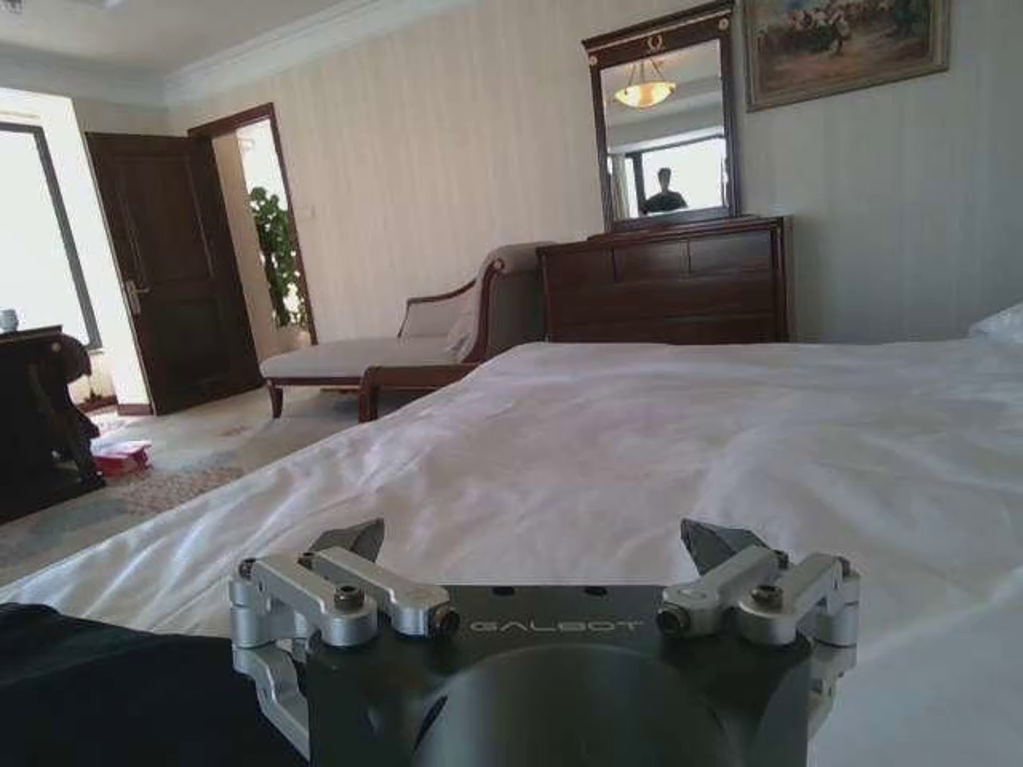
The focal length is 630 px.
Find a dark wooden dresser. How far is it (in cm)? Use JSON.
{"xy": [697, 283], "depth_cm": 283.8}
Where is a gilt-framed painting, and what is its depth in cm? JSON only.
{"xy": [811, 48], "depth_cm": 279.5}
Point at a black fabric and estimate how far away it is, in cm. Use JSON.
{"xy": [93, 694], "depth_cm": 40.5}
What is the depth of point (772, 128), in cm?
295.7
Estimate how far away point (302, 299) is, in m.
4.728
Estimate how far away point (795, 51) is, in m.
2.824
